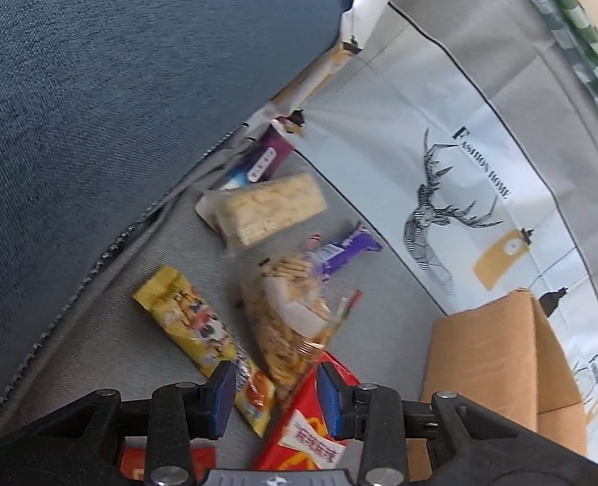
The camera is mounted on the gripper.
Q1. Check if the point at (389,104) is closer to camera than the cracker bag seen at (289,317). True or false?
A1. False.

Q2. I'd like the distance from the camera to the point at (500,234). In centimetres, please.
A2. Close to 53.9 cm.

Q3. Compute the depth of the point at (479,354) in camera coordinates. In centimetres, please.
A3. Close to 33.6 cm.

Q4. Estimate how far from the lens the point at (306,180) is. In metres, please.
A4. The depth is 0.334 m.

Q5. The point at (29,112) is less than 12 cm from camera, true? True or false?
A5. True.

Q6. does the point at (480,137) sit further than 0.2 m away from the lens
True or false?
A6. True.

